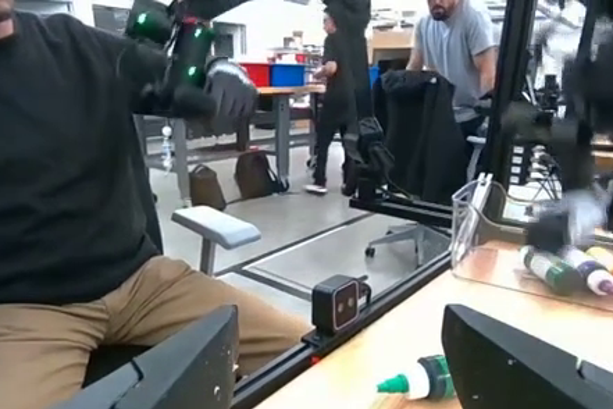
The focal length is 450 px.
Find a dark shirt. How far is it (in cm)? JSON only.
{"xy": [4, 110], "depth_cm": 61.3}
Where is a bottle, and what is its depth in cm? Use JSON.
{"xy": [424, 383], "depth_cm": 34.9}
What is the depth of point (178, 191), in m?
3.552
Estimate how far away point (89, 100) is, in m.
0.691
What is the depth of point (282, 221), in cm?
345.1
